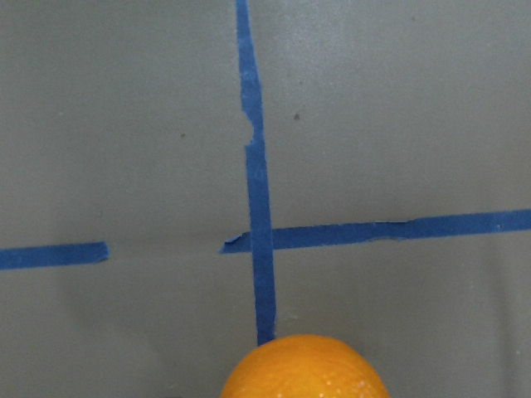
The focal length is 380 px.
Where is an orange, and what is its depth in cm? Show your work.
Location: (304, 368)
Edge pixels: (236, 366), (372, 366)
Apparent size = 372 − 236 = 136 px
Real size ≈ 5.3 cm
Distance = focal length × real size / apparent size = 380 × 5.3 / 136 = 14.8 cm
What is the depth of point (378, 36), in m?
0.183
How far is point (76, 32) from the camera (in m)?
0.183
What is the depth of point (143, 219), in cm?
17.9
